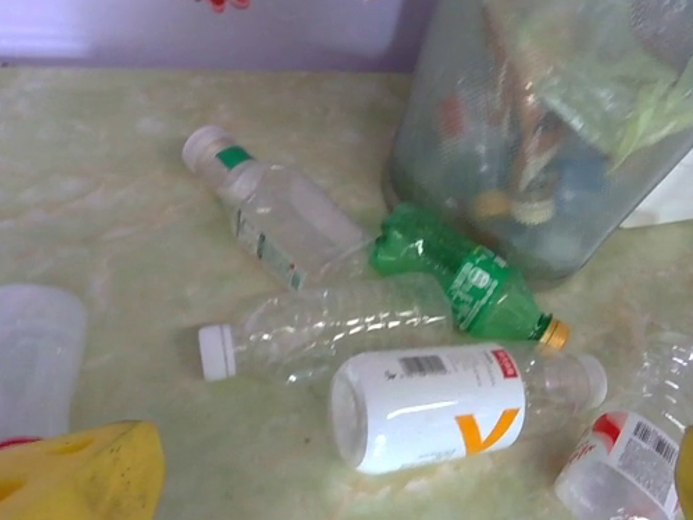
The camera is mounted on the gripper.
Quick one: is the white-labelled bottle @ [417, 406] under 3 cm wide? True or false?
false
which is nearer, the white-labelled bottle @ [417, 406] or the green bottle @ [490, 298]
the white-labelled bottle
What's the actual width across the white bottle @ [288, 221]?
6.3 cm
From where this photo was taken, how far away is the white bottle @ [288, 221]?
37.7 cm
